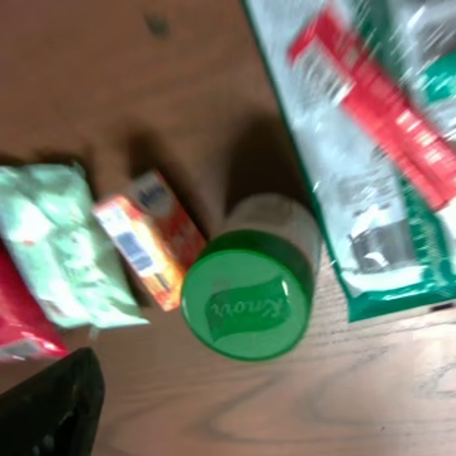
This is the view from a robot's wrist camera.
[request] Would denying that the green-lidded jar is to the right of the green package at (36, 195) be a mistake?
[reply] yes
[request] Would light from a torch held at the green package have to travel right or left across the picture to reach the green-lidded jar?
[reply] right
